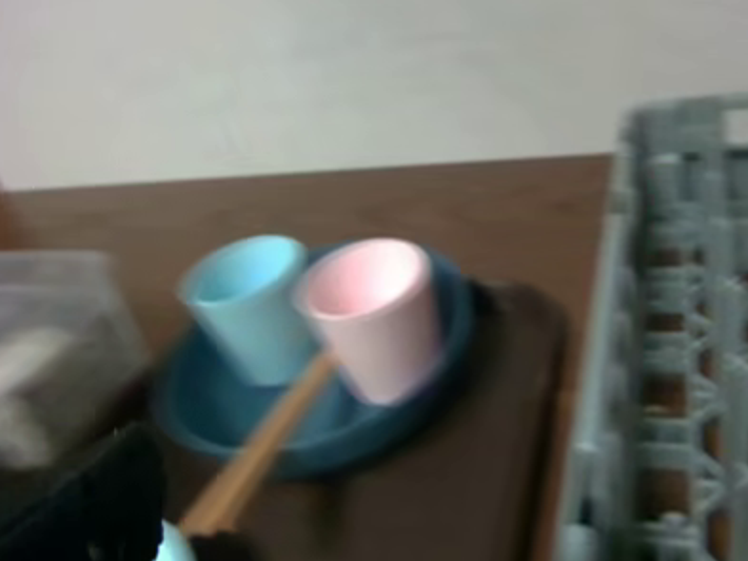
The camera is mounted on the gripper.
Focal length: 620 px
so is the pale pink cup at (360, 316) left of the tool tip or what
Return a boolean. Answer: True
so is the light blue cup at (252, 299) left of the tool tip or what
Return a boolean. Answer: True
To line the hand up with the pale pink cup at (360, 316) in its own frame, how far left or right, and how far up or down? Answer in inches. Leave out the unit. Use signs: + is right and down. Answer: -2.0, 3.9
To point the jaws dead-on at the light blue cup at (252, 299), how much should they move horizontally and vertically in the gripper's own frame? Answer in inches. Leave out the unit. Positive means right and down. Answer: -4.9, 4.4
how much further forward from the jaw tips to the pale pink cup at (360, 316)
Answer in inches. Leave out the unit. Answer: 8.4
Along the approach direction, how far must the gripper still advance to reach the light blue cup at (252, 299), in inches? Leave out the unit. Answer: 9.9
